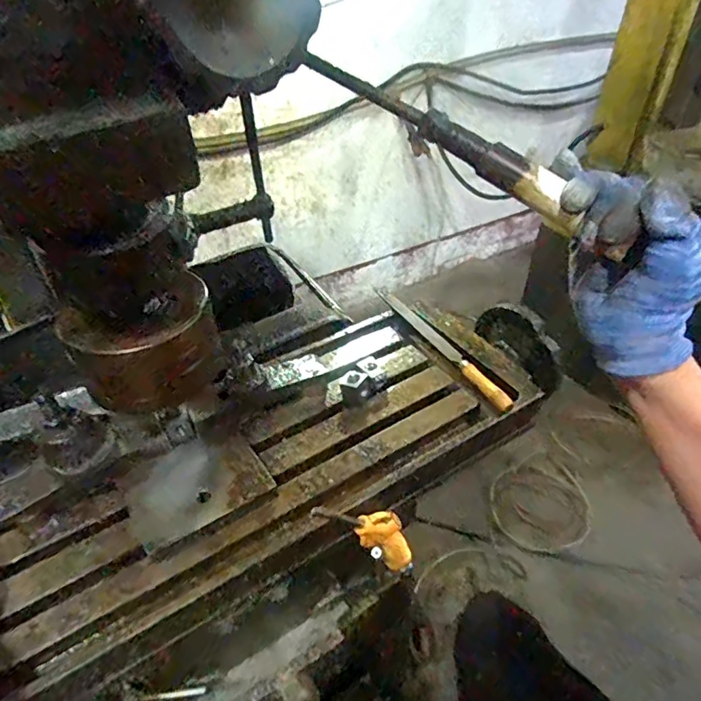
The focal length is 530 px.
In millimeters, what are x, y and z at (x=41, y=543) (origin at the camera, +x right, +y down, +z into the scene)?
(-289, 180, 497)

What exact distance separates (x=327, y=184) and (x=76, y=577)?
5.354 feet

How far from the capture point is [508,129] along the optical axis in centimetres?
226.8

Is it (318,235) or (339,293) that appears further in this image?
(339,293)

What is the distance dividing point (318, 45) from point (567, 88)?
1.055 metres

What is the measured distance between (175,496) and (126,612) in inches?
4.17

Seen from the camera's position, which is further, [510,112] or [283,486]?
[510,112]

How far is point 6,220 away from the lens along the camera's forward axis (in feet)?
1.205

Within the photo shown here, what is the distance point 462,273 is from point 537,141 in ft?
2.127

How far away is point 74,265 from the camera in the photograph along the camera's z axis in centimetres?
40.3

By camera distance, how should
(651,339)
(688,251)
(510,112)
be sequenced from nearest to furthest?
(688,251) < (651,339) < (510,112)

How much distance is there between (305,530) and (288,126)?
4.943 ft

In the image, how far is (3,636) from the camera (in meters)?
0.437

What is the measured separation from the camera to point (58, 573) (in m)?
0.480

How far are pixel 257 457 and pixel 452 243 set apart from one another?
1909 mm

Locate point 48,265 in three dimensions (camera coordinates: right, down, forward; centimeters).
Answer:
(-22.4, -6.3, 39.5)

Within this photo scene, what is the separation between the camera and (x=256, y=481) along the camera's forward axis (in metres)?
0.525

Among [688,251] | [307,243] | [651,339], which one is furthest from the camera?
[307,243]

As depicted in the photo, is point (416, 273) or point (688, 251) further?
point (416, 273)

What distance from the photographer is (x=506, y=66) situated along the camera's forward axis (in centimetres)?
203.4

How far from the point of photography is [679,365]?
32.6 cm

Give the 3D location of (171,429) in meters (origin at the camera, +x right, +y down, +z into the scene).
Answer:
(-0.186, 0.082, 0.552)

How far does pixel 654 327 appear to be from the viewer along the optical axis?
313 millimetres
